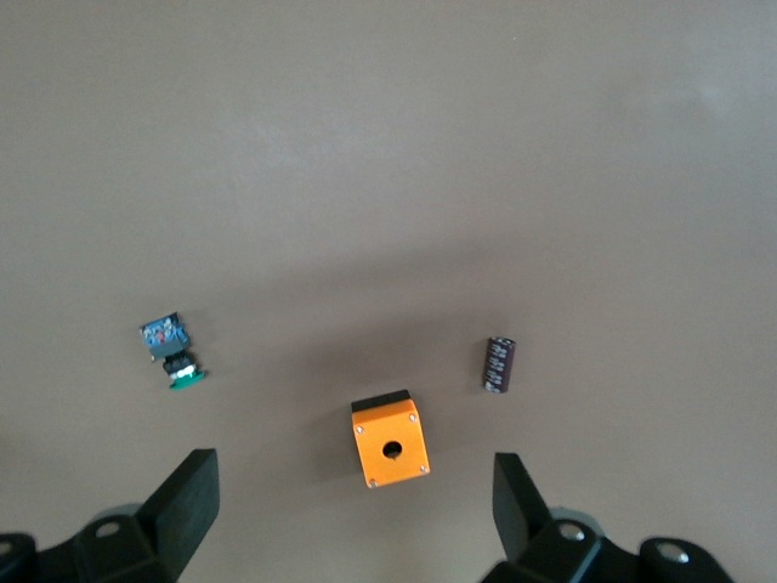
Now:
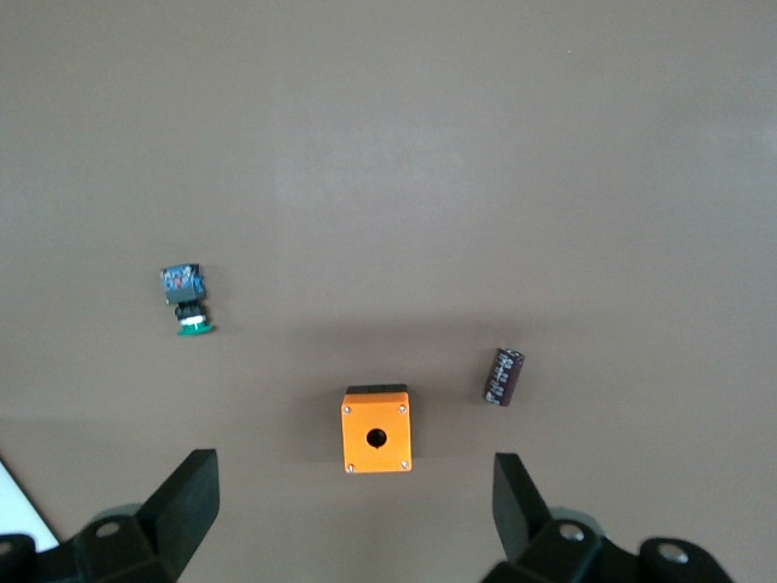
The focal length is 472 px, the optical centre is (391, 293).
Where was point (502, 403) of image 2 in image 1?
[501, 390]
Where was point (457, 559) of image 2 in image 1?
[481, 537]
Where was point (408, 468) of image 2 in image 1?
[427, 471]
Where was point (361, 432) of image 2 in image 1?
[376, 448]
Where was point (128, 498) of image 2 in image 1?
hidden
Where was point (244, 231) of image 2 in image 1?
[218, 270]
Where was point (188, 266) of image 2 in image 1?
[168, 318]
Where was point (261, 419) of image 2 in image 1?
[271, 451]
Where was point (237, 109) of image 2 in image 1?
[186, 146]
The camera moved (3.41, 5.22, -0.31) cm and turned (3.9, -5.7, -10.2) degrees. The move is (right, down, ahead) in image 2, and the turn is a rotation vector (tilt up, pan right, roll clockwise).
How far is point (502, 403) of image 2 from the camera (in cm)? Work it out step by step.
Match in image 1: (501, 390)
Lens distortion: small
Without the rotation = (501, 390) rotated by (-3.9, 5.7, 10.2) degrees = (531, 450)
Parallax in y = 450 - 403 = 47 px
Pixels from centre = 450 - 293 = 157 px
Depth = (focal length * move down - pixels from centre * move ahead) / parallax = (472 * 5.22 - 157 * (-0.31)) / 47 = (2463.84 - (-48.67)) / 47 = 2512.51 / 47 = 53.5 cm
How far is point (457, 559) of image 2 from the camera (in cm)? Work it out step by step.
Match in image 1: (481, 537)
Lens distortion: small
Without the rotation = (481, 537) rotated by (-3.9, 5.7, 10.2) degrees = (484, 602)
Parallax in y = 602 - 559 = 43 px
Pixels from centre = 602 - 293 = 309 px
Depth = (focal length * move down - pixels from centre * move ahead) / parallax = (472 * 5.22 - 309 * (-0.31)) / 43 = (2463.84 - (-95.79)) / 43 = 2559.63 / 43 = 59.5 cm
